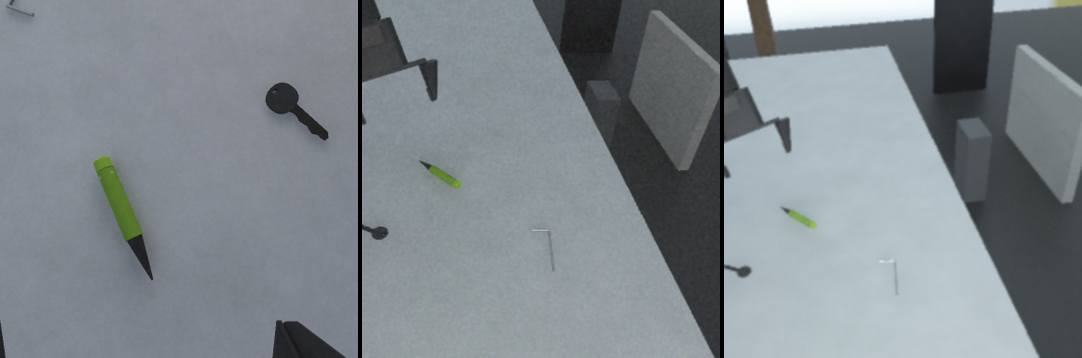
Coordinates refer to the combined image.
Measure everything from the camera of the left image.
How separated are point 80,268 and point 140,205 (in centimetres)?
6.0

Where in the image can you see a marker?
(122,209)

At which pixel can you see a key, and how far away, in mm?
(290, 104), 212 mm

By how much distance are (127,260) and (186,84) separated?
0.13m

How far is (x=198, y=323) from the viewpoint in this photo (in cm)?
20.2

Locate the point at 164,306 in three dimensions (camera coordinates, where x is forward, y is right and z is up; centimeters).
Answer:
(20.6, -0.9, -8.3)

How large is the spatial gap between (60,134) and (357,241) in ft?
0.70

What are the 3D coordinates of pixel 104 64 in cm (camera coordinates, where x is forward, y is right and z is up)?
(23.6, -5.5, 8.6)

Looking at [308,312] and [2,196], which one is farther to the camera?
[2,196]

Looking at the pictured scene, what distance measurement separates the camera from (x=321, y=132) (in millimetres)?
207

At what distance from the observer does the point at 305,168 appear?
0.682 ft

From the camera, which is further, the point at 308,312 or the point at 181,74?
the point at 181,74

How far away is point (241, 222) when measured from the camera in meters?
0.21

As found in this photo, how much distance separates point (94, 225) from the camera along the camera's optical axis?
0.721ft

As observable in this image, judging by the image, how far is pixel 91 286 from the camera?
214 millimetres

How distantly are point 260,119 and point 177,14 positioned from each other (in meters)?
0.10

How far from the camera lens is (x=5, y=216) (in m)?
0.23

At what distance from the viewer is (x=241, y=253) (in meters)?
0.20

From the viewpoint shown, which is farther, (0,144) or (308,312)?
(0,144)
